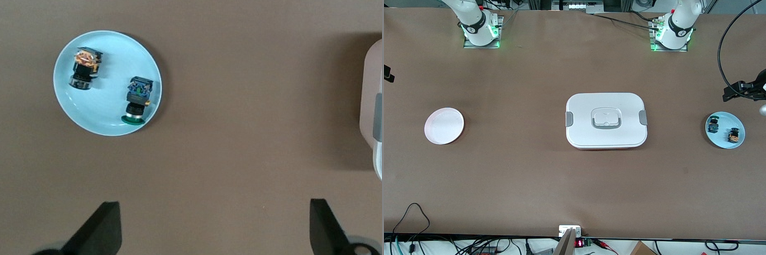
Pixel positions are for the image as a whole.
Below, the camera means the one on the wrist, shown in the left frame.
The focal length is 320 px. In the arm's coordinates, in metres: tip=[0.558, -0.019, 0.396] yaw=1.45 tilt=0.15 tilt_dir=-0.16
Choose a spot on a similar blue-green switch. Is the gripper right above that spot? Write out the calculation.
Similar blue-green switch: at (138, 96)
Going straight down, the gripper lands at: (232, 65)
Gap right in the image: about -0.159 m
Gap up in the image: about -0.042 m
Image right, in the arm's axes = (cos(yaw), sin(yaw)) = (cos(1.45), sin(1.45)) = (0.121, 0.993)
Image up, in the arm's axes = (-sin(yaw), cos(yaw)) = (-0.993, 0.121)
Move = gap right * image right + gap up * image up = -0.159 * (0.121, 0.993) + (-0.042) * (-0.993, 0.121) = (0.022, -0.163) m
Target = tip + move = (0.558, -0.019) + (0.022, -0.163) = (0.580, -0.182) m
Length of the move = sqrt(0.022^2 + (-0.163)^2) = 0.164 m
Lined up (within 0.02 m)? 0.164 >= 0.02, so no
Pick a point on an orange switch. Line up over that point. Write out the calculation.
Orange switch: at (86, 65)
Going straight down, the gripper lands at: (232, 65)
Gap right in the image: about -0.241 m
Gap up in the image: about 0.011 m
Image right, in the arm's axes = (cos(yaw), sin(yaw)) = (cos(1.45), sin(1.45)) = (0.121, 0.993)
Image up, in the arm's axes = (-sin(yaw), cos(yaw)) = (-0.993, 0.121)
Move = gap right * image right + gap up * image up = -0.241 * (0.121, 0.993) + 0.011 * (-0.993, 0.121) = (-0.040, -0.238) m
Target = tip + move = (0.558, -0.019) + (-0.040, -0.238) = (0.518, -0.257) m
Length of the move = sqrt((-0.040)^2 + (-0.238)^2) = 0.241 m
Lined up before moving (within 0.02 m)? 0.241 >= 0.02, so no
